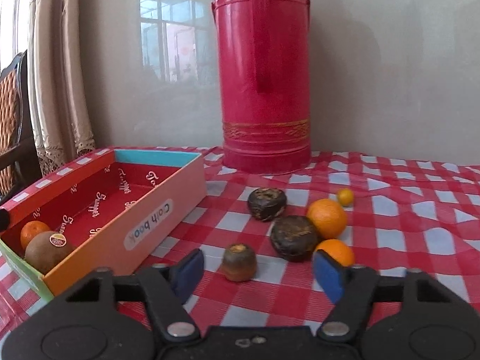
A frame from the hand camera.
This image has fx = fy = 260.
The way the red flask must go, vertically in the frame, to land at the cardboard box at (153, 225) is down.
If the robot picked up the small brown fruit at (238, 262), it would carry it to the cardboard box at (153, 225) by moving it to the left in the frame.
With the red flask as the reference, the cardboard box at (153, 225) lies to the left in the picture.
